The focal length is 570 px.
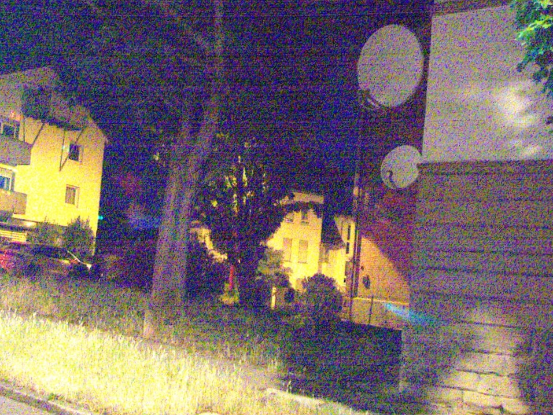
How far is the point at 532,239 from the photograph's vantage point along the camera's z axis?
23.1 ft

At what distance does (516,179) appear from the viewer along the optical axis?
722 centimetres

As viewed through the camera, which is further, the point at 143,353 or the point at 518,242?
the point at 143,353

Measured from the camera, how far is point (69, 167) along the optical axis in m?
35.0

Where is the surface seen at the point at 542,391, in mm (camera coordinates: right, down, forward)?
(2983, 2014, 6692)

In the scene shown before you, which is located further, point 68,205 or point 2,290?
point 68,205

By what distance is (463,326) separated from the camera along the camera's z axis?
7.20m

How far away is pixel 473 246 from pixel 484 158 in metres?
1.05

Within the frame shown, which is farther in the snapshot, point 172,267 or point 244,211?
point 244,211

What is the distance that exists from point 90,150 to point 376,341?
28.2 meters

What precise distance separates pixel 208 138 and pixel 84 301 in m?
4.74

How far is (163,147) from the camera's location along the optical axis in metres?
24.0

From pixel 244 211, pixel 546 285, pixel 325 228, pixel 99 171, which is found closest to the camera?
pixel 546 285

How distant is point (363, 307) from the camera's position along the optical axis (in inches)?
871

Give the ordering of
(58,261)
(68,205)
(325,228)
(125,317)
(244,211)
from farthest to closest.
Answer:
1. (325,228)
2. (68,205)
3. (244,211)
4. (58,261)
5. (125,317)

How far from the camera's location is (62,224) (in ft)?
113

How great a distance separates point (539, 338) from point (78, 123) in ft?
101

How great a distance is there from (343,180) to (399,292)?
30.5 m

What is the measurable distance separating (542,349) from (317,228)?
120 ft

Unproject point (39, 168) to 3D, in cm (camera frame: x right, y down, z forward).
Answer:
(-1404, -227, 3270)

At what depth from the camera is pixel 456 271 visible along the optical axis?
7.36 meters

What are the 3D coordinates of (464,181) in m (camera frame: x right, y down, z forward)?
(2.29, -0.29, 7.45)

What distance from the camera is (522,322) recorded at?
6.96m
